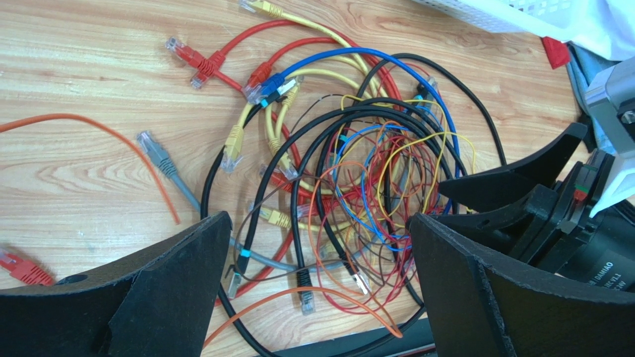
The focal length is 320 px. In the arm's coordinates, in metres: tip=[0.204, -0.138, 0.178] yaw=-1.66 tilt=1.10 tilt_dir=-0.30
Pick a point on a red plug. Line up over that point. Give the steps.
Red plug: at (23, 268)
Where the gripper would land: (255, 231)
Gap right in the picture ≈ -0.164 m
Gap up in the picture ≈ -0.030 m
Picture right, in the arm's axes = (cos(yaw), sin(yaw)) = (cos(-1.66), sin(-1.66)) = (-0.089, -0.996)
Picture up, in the arm's axes = (-sin(yaw), cos(yaw)) = (0.996, -0.089)
Move = gap right · picture right + gap up · picture up = -0.164 · (-0.089, -0.996) + (-0.030) · (0.996, -0.089) = (-0.015, 0.166) m
New position = tip + move = (0.204, -0.138) + (-0.015, 0.166) = (0.189, 0.028) m
Length of the move = √((-0.015)² + 0.166²) = 0.167 m
Lined up already (within 0.02 m)? 0.167 ≥ 0.02, so no
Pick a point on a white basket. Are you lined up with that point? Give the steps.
White basket: at (506, 21)
Where the gripper would land: (255, 231)
Gap right in the picture ≈ 0.255 m
Gap up in the picture ≈ 0.237 m
Picture right, in the arm's axes = (cos(yaw), sin(yaw)) = (cos(-1.66), sin(-1.66)) = (-0.089, -0.996)
Picture up, in the arm's axes = (-sin(yaw), cos(yaw)) = (0.996, -0.089)
Move = gap right · picture right + gap up · picture up = 0.255 · (-0.089, -0.996) + 0.237 · (0.996, -0.089) = (0.213, -0.275) m
New position = tip + move = (0.204, -0.138) + (0.213, -0.275) = (0.417, -0.413) m
Length of the move = √(0.213² + (-0.275)²) = 0.348 m
Lined up (within 0.02 m)? 0.348 ≥ 0.02, so no
